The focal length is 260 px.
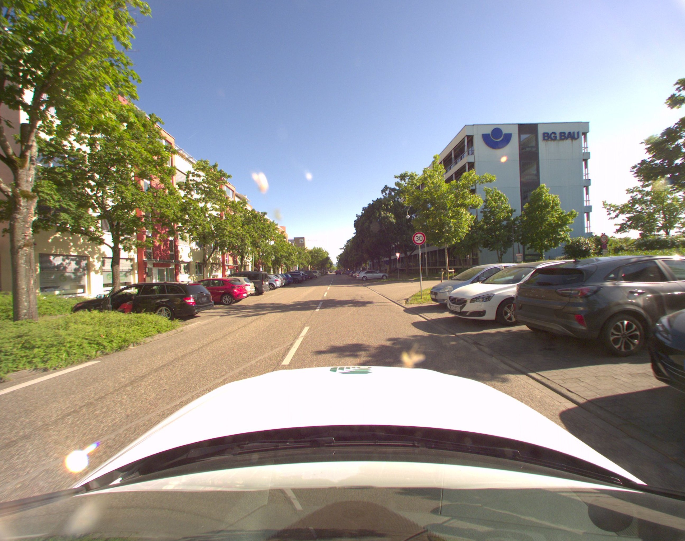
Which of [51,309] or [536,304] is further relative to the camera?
[51,309]

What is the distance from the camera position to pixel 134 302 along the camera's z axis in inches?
370

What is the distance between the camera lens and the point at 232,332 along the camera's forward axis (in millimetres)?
7187

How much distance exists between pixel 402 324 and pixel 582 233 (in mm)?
40463

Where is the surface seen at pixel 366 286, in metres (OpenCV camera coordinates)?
(1.91, 1.66, 24.91)

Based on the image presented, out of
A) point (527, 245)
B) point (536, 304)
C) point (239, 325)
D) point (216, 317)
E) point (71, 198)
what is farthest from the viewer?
point (527, 245)

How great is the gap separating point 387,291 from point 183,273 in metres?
24.0

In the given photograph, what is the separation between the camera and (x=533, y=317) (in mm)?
4831

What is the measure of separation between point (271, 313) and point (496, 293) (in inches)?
304

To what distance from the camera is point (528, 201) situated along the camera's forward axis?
2850 cm

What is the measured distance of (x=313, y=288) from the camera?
23337 millimetres

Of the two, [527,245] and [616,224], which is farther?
[527,245]

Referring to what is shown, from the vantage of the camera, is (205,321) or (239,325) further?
(205,321)

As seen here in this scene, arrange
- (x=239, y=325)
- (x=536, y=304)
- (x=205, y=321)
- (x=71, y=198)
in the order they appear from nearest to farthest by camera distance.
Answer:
(x=536, y=304) → (x=239, y=325) → (x=205, y=321) → (x=71, y=198)

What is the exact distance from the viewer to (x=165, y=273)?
2522 centimetres

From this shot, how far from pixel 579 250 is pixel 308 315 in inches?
1290

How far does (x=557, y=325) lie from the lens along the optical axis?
4358 mm

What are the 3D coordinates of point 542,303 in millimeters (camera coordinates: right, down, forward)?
(3567, 626, 4688)

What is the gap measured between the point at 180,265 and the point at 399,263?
198 ft

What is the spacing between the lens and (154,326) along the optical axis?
7.08 meters

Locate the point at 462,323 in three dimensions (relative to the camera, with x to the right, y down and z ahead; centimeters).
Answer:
(310, 144, 692)

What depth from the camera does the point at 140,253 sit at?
72.4 ft

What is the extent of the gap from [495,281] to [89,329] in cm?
1043
